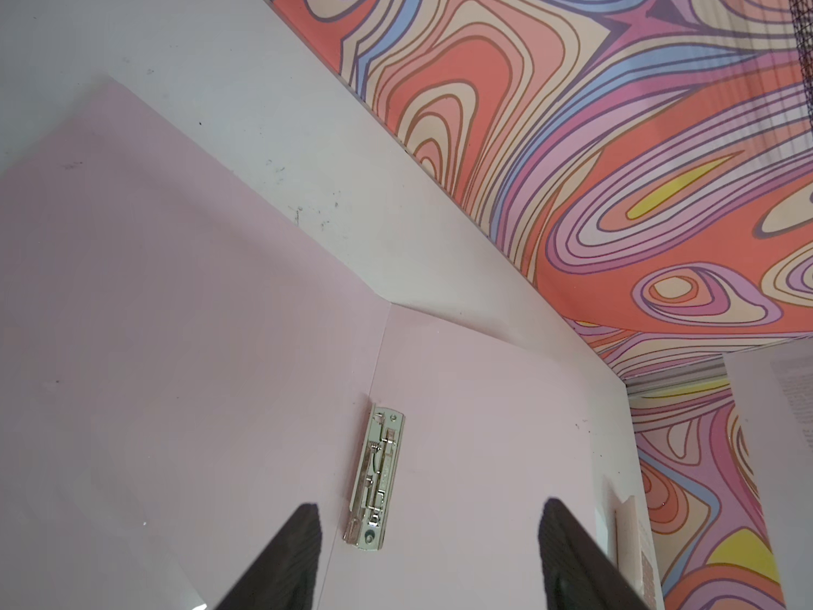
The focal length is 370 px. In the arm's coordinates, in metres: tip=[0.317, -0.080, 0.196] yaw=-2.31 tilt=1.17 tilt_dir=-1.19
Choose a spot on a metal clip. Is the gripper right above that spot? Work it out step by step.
Metal clip: pixel (373, 487)
Spot straight below the gripper: (188, 536)
Gap right in the image ≈ 0.123 m
Gap up in the image ≈ 0.032 m
Image right, in the arm's axes = (cos(yaw), sin(yaw)) = (cos(-2.31), sin(-2.31)) = (-0.674, -0.739)
Image up, in the arm's axes = (-sin(yaw), cos(yaw)) = (0.739, -0.674)
Move = gap right × image right + gap up × image up = 0.123 × (-0.674, -0.739) + 0.032 × (0.739, -0.674) = (-0.059, -0.112) m
Target = tip + move = (0.317, -0.080) + (-0.059, -0.112) = (0.258, -0.192) m
Distance to move = √((-0.059)² + (-0.112)²) = 0.127 m
Lined up (within 0.02 m)? 0.127 ≥ 0.02, so no
